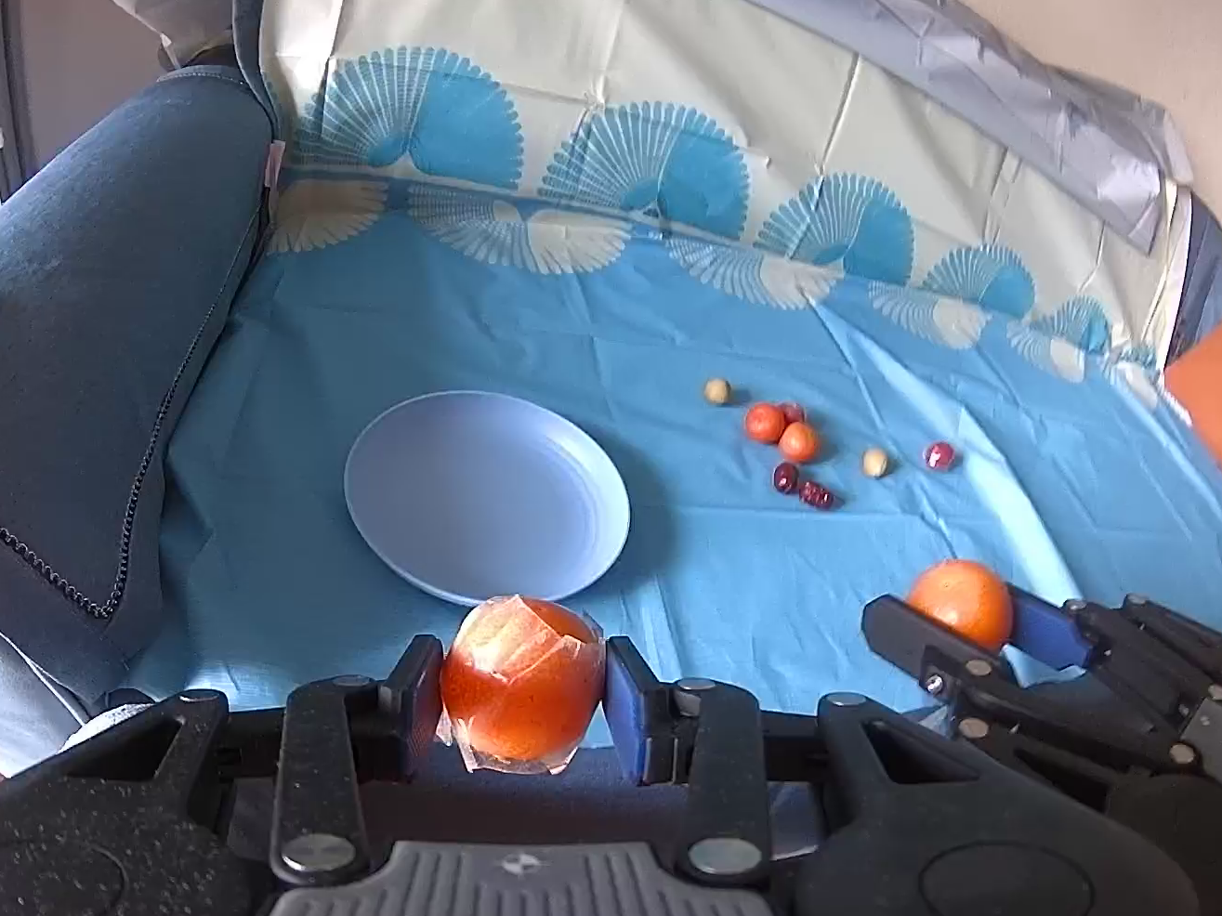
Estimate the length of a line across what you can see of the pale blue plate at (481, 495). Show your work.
Real span ≈ 19.5 cm
Edges: (348, 504), (624, 489)
Span in the image = √((624 − 348)² + (504 − 489)²) = 276 px
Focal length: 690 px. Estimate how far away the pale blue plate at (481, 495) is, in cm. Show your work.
Depth = focal length × real span / span in the image = 690 × 19.5 / 276 = 48.8 cm
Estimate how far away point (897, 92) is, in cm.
71.3
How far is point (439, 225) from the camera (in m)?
0.751
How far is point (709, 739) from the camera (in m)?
0.085
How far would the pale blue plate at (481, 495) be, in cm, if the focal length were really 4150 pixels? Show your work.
Depth = focal length × real span / span in the image = 4150 × 19.5 / 276 = 293.2 cm
